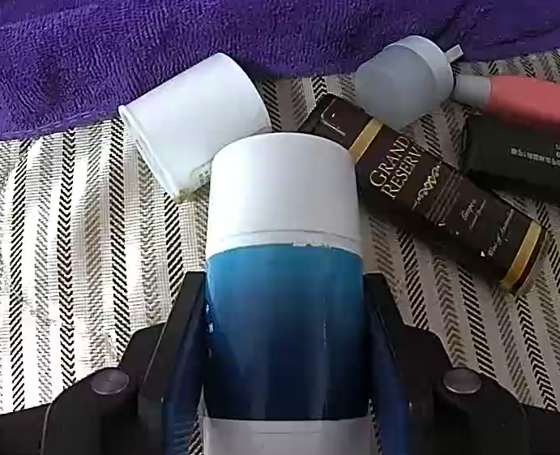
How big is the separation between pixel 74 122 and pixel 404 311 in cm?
10.7

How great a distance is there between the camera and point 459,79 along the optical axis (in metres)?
0.14

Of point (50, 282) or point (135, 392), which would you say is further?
point (50, 282)

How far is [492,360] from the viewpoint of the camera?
0.403 feet

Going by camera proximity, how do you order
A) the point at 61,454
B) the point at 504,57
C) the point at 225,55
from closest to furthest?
the point at 61,454 → the point at 225,55 → the point at 504,57

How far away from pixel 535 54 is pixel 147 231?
0.475ft

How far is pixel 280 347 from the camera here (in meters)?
0.09

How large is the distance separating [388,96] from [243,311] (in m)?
0.07

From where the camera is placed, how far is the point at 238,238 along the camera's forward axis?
101 mm

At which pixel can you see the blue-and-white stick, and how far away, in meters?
(284, 288), 0.096 meters

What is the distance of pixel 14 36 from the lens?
0.351 ft

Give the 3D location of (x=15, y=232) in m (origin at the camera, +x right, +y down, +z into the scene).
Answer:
(-0.076, 0.003, 0.129)

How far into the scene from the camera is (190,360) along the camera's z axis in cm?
9.1

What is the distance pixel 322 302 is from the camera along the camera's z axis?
9.6cm

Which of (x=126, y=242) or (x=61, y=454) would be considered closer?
(x=61, y=454)

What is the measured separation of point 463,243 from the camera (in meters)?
0.12

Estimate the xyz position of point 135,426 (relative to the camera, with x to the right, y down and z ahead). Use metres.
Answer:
(-0.023, 0.033, 0.075)

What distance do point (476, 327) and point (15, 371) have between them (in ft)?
0.41
